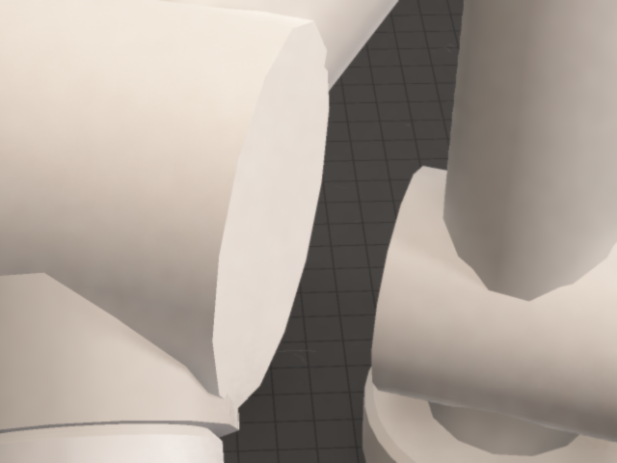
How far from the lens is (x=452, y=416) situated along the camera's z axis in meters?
0.856

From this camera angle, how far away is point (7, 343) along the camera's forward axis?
46.3 centimetres

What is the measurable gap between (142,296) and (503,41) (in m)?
0.314

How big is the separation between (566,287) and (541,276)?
0.013 metres

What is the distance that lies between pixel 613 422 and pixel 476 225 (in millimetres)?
105

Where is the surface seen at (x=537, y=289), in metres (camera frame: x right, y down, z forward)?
(0.095, 0.024, 0.795)

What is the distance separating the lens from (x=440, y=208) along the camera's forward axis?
2.685ft

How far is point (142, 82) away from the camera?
0.459 meters

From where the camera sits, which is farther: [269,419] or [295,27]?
[269,419]

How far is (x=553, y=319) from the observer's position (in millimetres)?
796

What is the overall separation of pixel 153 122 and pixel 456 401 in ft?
1.335

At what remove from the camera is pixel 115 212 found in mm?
453

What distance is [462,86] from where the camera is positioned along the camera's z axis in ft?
2.527

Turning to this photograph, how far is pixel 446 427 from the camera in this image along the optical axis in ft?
2.836

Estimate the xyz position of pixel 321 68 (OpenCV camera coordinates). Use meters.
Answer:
(0.004, -0.044, 0.516)

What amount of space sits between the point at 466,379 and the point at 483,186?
91 mm

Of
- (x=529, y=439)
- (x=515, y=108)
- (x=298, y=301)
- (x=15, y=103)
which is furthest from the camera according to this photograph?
(x=298, y=301)

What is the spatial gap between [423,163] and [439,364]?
281 mm

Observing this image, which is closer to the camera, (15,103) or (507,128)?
(15,103)

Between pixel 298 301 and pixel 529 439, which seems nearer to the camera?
pixel 529 439

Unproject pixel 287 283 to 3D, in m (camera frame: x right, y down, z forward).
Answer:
(-0.006, 0.014, 0.528)

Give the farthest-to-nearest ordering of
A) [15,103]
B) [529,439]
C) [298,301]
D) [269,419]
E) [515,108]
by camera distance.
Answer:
[298,301] → [269,419] → [529,439] → [515,108] → [15,103]

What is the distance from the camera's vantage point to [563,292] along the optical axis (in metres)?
0.795
